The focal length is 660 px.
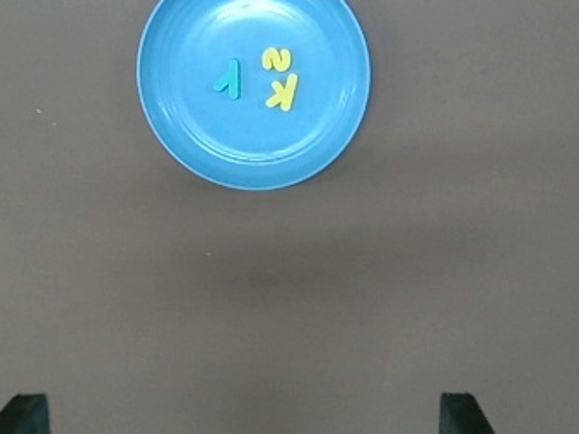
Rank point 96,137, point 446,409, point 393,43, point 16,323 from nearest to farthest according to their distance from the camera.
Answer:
1. point 446,409
2. point 393,43
3. point 96,137
4. point 16,323

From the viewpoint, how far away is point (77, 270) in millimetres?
641

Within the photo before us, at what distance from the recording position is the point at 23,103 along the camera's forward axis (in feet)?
1.940

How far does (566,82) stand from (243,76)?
0.282 meters

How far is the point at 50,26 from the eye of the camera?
22.37 inches

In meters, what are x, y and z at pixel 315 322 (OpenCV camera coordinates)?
(0.024, 0.100, 0.648)

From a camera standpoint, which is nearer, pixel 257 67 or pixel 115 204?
pixel 257 67

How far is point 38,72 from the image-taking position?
0.582 metres

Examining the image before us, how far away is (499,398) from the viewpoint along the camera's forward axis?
66.7 centimetres

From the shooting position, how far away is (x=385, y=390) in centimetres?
66.9

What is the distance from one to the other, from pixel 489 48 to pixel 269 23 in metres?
0.192

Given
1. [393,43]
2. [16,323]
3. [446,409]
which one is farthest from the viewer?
[16,323]

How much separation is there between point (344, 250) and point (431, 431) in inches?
8.36

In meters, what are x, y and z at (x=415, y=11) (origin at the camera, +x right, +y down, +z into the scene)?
(0.108, -0.176, 0.553)

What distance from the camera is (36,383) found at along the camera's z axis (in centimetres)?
68.2

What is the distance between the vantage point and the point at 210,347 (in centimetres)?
66.1

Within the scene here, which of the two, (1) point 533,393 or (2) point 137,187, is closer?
(2) point 137,187

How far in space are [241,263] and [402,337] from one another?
0.559ft

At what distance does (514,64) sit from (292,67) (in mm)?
193

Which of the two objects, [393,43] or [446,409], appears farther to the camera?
[393,43]

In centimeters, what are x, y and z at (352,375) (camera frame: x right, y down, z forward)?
(6.2, 15.3, 66.5)

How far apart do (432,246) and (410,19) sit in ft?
0.684

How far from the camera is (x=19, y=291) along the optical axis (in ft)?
2.133
